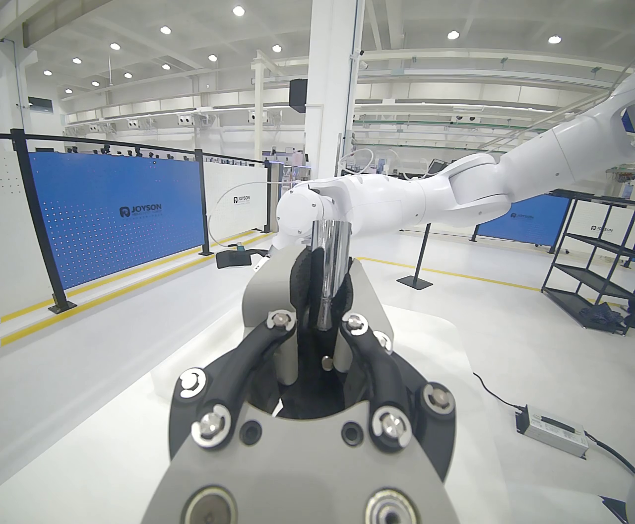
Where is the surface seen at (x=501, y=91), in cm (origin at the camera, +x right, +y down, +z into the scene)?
(428.3, -379.4, 475.5)

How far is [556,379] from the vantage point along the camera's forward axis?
4.259ft

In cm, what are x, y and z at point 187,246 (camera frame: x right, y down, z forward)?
(-132.4, -22.0, 267.1)

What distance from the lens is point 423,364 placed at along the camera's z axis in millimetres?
510

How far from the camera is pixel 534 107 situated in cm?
466.7

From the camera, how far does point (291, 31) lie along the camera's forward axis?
15.456 ft

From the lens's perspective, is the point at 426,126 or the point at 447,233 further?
the point at 426,126

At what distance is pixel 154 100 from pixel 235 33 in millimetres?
2557

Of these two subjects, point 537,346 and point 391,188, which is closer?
point 391,188

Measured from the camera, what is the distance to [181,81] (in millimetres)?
5490

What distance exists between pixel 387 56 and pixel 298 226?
602.9 cm

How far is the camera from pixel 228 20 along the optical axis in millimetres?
4481

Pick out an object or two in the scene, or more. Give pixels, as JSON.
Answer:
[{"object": "shiny chrome cylinder", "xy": [330, 258]}]

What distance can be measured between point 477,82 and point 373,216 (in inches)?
268.41

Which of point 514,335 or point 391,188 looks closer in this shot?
point 391,188

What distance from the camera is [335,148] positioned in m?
4.669

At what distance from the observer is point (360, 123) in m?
5.708

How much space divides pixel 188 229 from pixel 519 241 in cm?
578.1
